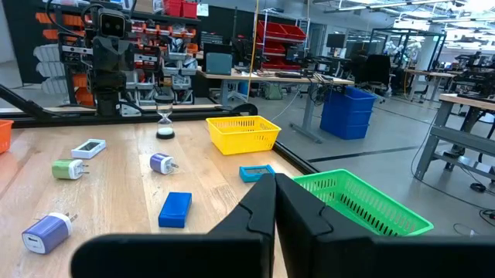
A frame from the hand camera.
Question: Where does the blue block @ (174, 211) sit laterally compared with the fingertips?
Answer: 114 millimetres to the left.

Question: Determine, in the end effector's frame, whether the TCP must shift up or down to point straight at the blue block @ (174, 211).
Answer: Down.

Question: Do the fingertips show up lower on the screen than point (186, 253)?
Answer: No.

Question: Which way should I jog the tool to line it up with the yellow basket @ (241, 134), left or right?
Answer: Left.

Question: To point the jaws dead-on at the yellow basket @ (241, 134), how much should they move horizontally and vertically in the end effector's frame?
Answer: 28 millimetres to the left / 127 millimetres down.

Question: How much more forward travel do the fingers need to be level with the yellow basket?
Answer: 424 millimetres.

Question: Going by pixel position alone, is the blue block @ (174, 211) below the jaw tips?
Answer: Yes.

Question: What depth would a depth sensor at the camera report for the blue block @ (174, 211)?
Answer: 343 millimetres.

